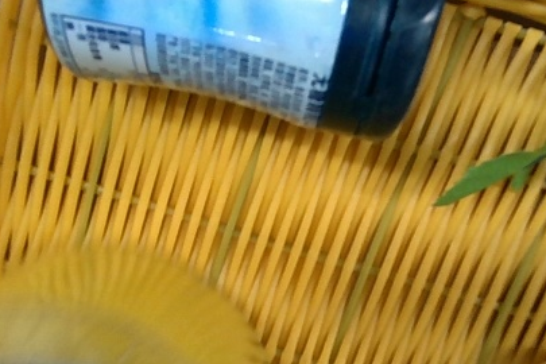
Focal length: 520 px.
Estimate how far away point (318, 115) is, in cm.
11.3
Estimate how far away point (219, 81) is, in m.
0.11
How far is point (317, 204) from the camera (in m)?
0.16
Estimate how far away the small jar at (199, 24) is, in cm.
10.3
